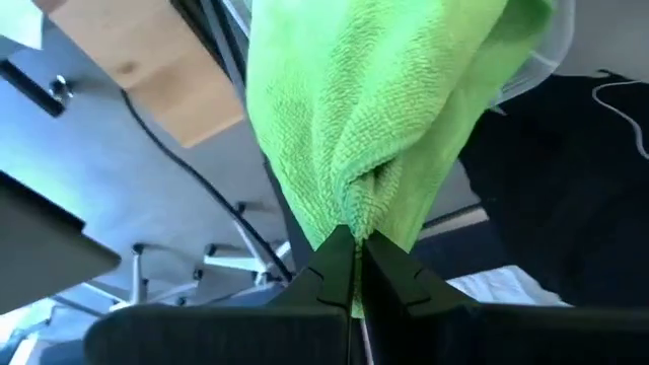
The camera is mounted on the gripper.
- Measure how far point (51,272) and point (395,301) are from each other. (Unit: centimetres) A rough figure will do. Tell me briefly.
- ~64 cm
- From this vantage point, how far off is point (350,267), in centimetres? A rough figure will do. Tell me briefly.
- About 7 cm from the camera.
- Please tell me the depth of point (153,197) as seen from the camera. (Unit: centimetres) A rough figure will do. Tell me briefly.
- About 112 cm.
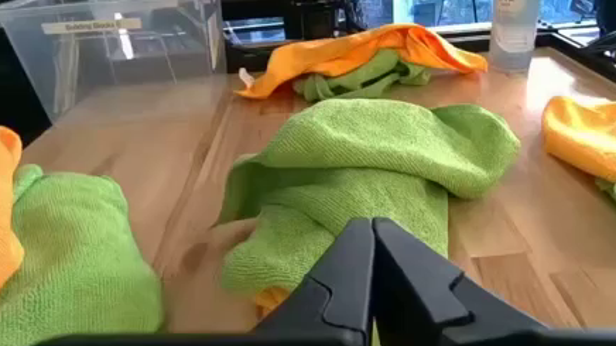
- Measure how far point (58,189) and point (414,58) are from each other. (Unit: centimetres) A rough figure will do. Tell me briefly.
- ~44 cm
- From this vantage point, how far off is point (414,58), in centimetres? A rough figure will do. Tell me briefly.
- About 60 cm from the camera.
- Please tell me the depth of point (434,321) as seen from the camera. (Unit: centimetres) A rough figure will do. Tell me briefly.
- About 6 cm.
